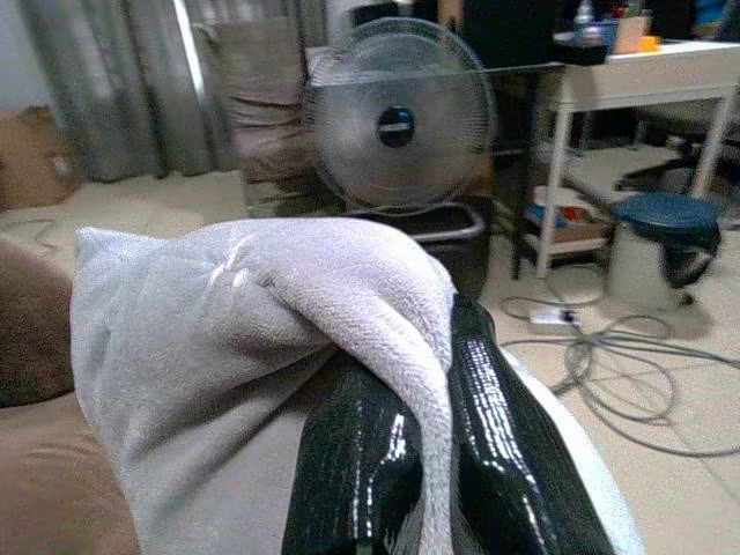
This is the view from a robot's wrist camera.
Would you say the spot at (x=301, y=450) sits under 14 cm away from the camera?
Yes.
Would you say the spot at (x=244, y=515) sits under 20 cm away from the camera?
Yes.
Would you say the spot at (x=709, y=485) sits under 210 cm away from the camera?
Yes.
